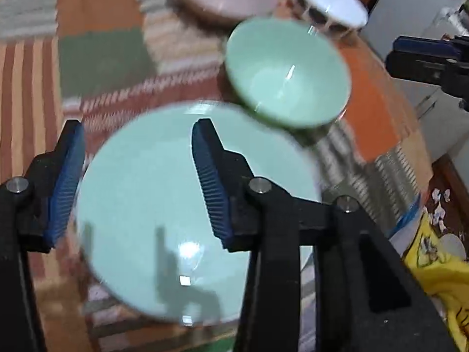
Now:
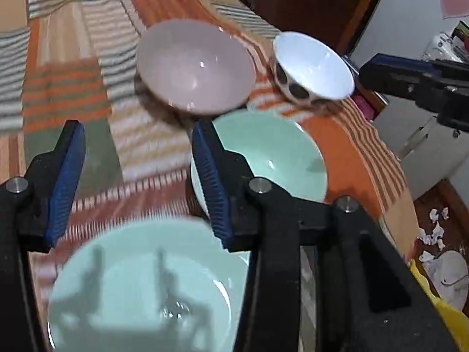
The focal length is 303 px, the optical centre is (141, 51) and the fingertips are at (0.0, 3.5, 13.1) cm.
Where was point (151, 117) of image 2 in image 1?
[183, 23]
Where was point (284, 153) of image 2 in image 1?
[303, 62]
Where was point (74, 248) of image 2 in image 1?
[108, 137]
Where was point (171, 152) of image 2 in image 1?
[204, 51]
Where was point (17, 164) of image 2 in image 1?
[50, 66]
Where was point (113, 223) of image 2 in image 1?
[148, 113]
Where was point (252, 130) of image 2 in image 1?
[274, 41]
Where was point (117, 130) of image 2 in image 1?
[150, 35]
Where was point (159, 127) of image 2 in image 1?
[191, 31]
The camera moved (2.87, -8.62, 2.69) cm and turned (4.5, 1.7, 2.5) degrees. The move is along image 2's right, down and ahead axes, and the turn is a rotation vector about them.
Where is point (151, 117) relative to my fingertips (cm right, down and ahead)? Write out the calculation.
Match in image 1: (183, 23)
Lens distortion: small
Without the rotation = (183, 23) rotated by (-4.5, -1.7, -2.5) degrees = (173, 45)
Shift in y = 45 - 117 = -72 px
Pixels from centre = 45 - 51 = -6 px
Depth = (focal length * move down - pixels from centre * move ahead) / shift = (303 * (-8.62) - (-6) * 2.69) / (-72) = (-2611.86 - (-16.14)) / (-72) = -2595.72 / (-72) = 36.1 cm
Right of the camera: about 1.2 cm
Down from the camera: about 8.0 cm
Offset = (right, down, depth) - fingertips = (1.2, 8.0, 36.1) - (0.0, 3.5, 13.1) = (1.2, 4.5, 23.0) cm
If I closed now, would that point be between the fingertips? no
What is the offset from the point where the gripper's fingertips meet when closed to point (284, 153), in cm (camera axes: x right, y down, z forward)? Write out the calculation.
Match in image 1: (303, 62)
Lens distortion: too large to triangulate
Depth by eye: about 30.1 cm
Right of the camera: about 16.0 cm
Down from the camera: about 11.5 cm
Offset = (right, down, depth) - fingertips = (16.0, 11.5, 30.1) - (0.0, 3.5, 13.1) = (16.0, 8.0, 17.0) cm
If I closed now, would that point be between the fingertips? no
